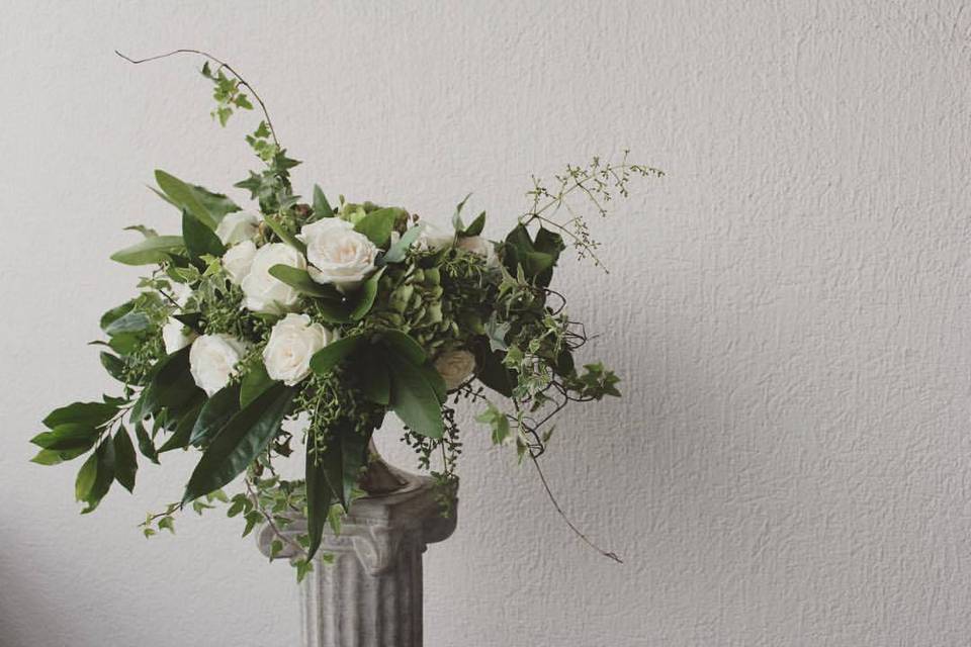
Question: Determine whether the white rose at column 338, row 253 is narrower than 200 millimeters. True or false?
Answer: true

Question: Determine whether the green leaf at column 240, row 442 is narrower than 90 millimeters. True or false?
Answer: true

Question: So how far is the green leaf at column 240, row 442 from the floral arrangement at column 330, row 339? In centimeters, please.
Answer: approx. 12.4 centimeters

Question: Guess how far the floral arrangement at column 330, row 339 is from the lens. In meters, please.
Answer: approx. 1.380 meters

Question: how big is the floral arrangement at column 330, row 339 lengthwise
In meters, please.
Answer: approx. 0.640 meters

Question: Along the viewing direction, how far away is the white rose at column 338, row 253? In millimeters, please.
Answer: approx. 1383 millimeters

